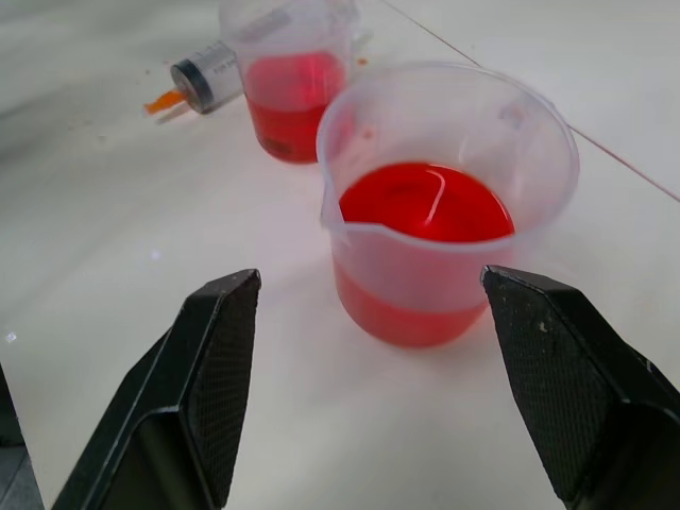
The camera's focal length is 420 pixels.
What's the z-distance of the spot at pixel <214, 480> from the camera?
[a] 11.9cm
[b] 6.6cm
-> b
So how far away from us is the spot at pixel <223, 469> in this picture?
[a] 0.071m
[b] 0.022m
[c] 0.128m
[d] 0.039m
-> a
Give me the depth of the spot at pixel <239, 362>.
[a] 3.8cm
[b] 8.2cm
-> b
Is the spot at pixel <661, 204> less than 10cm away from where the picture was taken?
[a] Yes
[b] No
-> b
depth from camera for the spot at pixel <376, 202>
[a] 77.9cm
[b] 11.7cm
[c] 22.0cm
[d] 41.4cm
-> c
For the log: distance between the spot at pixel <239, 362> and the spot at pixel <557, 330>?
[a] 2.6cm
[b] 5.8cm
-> b
